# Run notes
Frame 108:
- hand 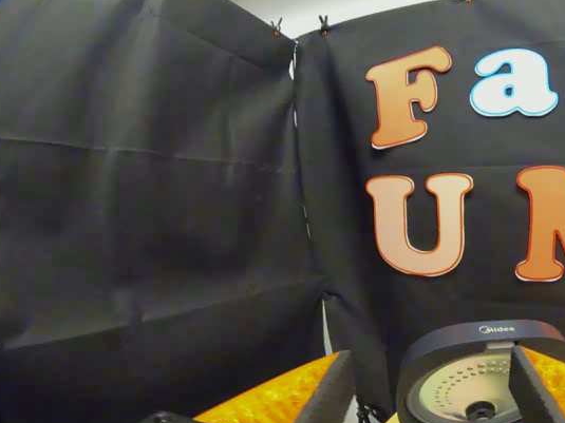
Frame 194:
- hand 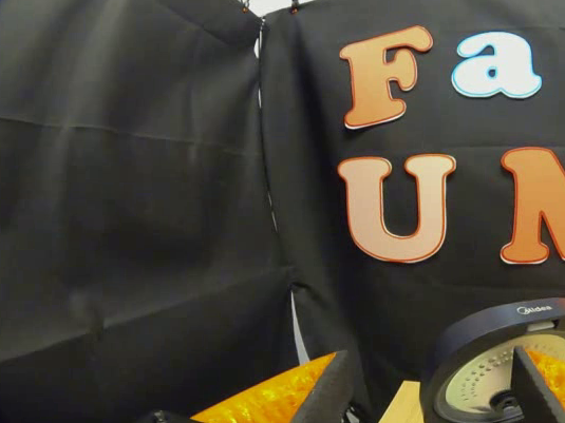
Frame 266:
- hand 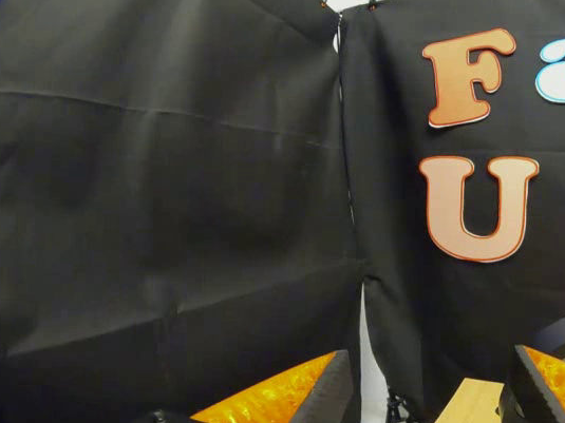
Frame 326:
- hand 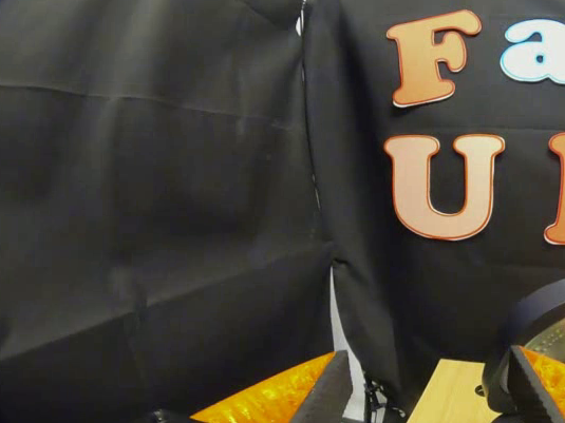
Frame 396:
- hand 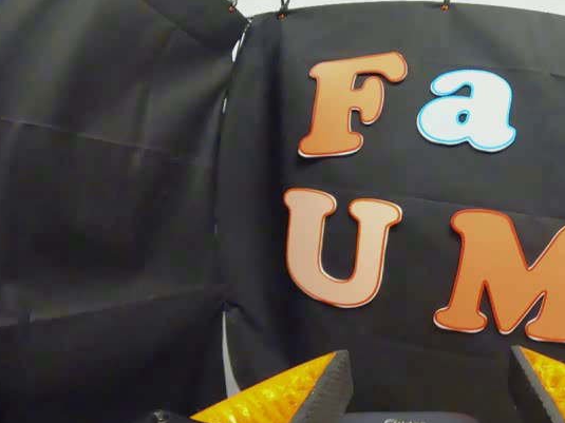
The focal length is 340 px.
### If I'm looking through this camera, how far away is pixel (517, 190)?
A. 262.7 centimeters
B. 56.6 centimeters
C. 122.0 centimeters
B

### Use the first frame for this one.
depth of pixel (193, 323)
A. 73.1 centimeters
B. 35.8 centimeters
A

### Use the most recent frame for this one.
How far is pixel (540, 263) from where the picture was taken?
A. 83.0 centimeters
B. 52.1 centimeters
B

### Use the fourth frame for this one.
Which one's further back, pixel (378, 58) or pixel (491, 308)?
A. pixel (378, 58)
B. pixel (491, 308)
A

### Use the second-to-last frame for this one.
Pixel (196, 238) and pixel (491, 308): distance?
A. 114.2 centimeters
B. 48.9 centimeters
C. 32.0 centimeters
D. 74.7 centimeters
D

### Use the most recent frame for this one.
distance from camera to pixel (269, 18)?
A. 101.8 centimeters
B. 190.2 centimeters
A

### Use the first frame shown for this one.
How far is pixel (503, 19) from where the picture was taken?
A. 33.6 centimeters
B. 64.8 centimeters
B

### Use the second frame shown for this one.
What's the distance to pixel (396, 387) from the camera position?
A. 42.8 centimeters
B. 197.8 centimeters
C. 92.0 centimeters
C

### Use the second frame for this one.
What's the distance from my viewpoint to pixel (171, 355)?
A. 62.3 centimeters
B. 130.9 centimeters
A

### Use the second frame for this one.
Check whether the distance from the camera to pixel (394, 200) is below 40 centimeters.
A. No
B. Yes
A

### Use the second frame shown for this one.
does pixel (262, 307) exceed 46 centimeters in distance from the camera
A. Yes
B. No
A

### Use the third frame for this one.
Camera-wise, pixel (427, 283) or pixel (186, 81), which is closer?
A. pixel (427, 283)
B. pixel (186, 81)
B

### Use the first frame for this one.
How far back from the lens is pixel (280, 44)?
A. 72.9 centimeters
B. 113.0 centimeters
B

